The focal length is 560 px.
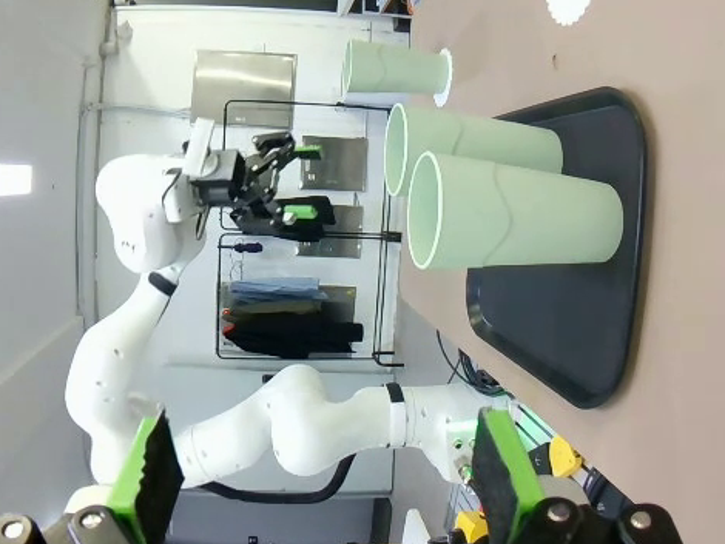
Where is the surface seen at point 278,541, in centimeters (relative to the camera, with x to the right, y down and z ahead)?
(-67.4, 227.3, 430.1)

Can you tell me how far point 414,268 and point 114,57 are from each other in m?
4.054

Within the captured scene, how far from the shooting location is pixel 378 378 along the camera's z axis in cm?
400.5

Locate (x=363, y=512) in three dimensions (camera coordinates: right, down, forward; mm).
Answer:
(30, 2010, 4397)

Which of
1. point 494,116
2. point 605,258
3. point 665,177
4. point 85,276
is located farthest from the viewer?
point 85,276

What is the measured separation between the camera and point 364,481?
438.0 cm

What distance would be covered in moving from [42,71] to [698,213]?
363.0 cm

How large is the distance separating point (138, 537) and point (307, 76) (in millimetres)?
4388

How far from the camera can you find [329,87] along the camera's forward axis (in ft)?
13.762

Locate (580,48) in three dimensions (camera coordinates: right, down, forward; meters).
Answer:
(0.204, -0.204, 0.462)

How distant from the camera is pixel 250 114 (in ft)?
13.553

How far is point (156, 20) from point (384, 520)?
14.936ft

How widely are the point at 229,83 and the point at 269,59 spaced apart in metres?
0.372

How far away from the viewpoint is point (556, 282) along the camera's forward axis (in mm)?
514

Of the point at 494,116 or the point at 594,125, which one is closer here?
the point at 594,125

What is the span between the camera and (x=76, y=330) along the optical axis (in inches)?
152.49

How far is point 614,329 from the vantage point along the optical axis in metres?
0.417

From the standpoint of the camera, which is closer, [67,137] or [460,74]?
[460,74]

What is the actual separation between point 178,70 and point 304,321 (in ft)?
7.333

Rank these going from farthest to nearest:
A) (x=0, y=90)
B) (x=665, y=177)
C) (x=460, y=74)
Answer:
(x=0, y=90) → (x=460, y=74) → (x=665, y=177)

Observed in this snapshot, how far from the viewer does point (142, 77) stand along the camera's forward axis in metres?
4.067

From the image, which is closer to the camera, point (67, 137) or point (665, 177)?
point (665, 177)

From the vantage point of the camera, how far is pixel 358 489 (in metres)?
4.376
